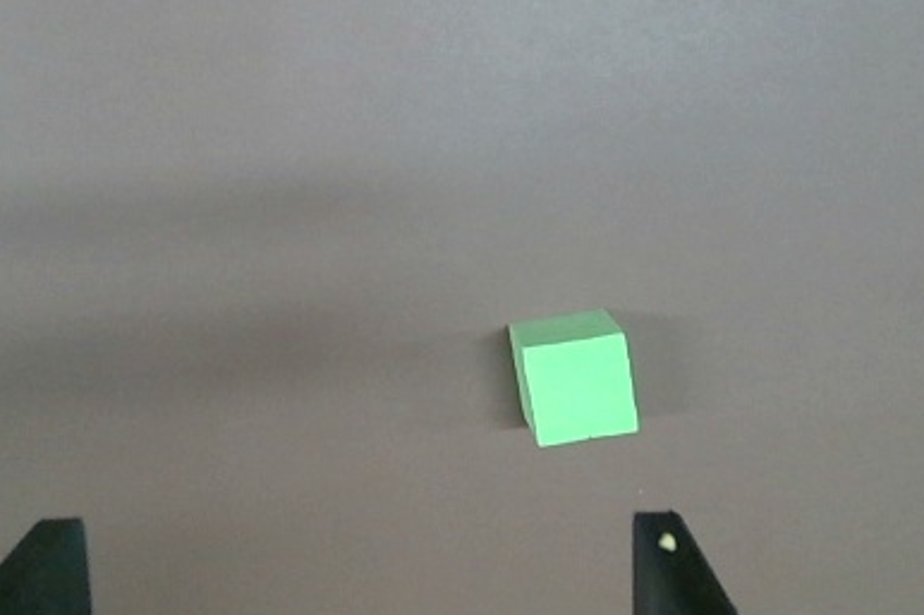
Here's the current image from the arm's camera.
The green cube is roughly 6.2 cm across.
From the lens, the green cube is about 52.6 cm away.
